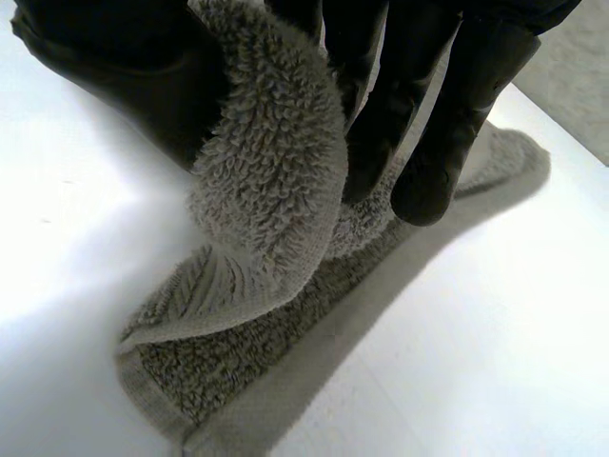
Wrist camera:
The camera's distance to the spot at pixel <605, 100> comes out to 49 cm.
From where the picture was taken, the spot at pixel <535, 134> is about 46 cm away.
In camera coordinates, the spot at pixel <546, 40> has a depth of 51 cm.
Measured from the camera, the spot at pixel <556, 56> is 51 cm away.
